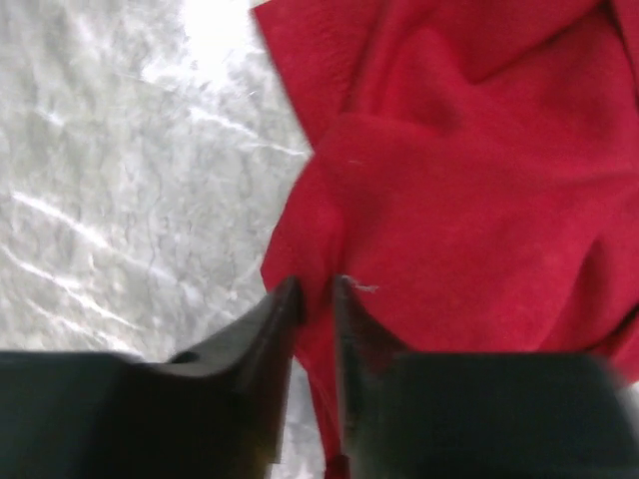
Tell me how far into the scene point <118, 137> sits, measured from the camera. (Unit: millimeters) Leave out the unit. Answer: 152
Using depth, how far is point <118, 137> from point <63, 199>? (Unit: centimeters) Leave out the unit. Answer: 3.6
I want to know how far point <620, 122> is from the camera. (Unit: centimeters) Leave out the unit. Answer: 12.8
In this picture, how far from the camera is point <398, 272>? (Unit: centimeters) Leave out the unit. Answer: 14.7
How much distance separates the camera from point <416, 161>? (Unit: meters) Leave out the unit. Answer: 0.135
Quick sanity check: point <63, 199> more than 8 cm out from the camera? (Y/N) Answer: Y.
